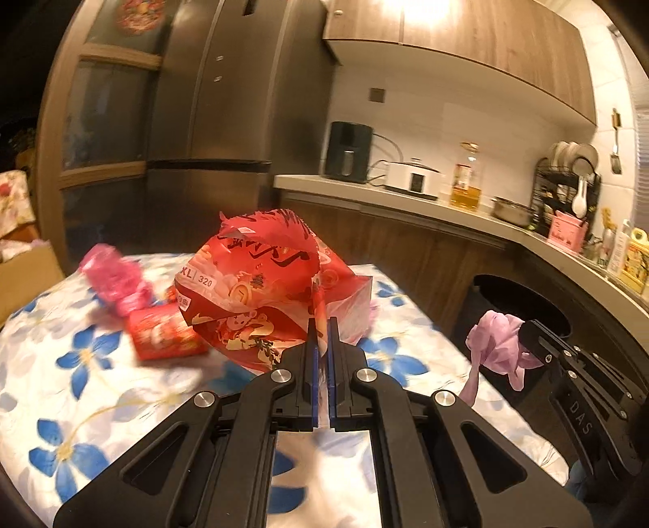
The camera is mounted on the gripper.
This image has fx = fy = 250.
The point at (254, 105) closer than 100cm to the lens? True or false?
true

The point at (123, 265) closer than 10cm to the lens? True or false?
false

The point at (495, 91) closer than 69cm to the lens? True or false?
false

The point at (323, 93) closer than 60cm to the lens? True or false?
false

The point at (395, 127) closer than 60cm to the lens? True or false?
false

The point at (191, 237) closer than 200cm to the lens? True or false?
true

